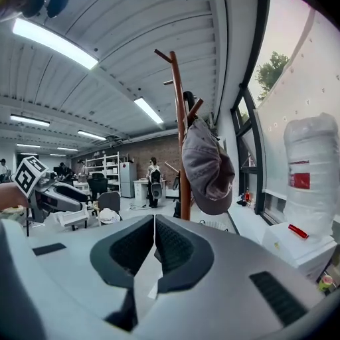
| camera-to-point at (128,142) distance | 4.3 m |
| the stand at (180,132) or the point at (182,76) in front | the stand at (180,132) |
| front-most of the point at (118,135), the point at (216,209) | the point at (216,209) |
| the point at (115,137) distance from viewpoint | 4.0 m |
